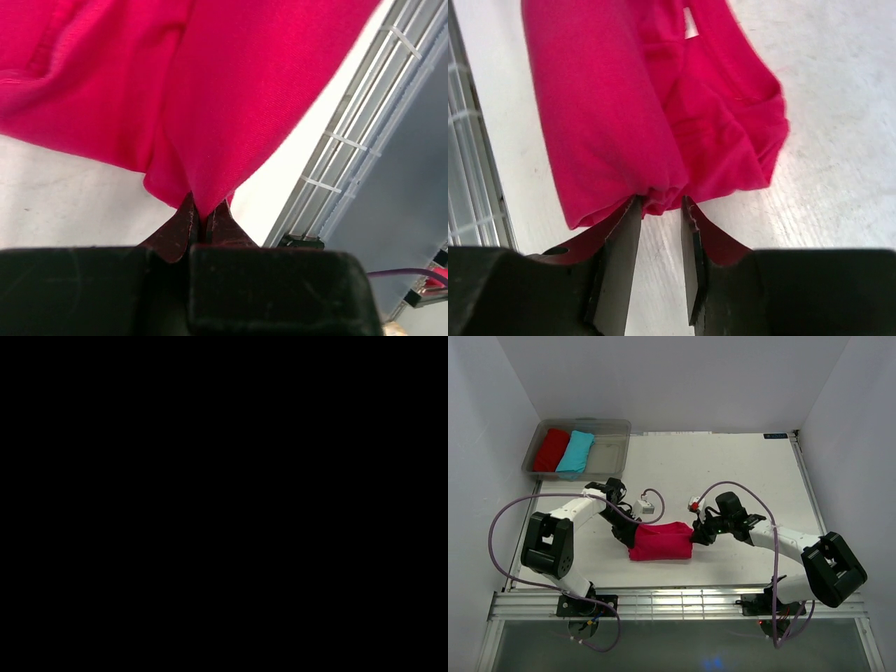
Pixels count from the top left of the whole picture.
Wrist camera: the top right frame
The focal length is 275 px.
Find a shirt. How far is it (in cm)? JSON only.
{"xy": [609, 119], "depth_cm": 15.8}
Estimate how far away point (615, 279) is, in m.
0.08
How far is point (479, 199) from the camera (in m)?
0.24
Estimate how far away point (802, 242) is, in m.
0.18
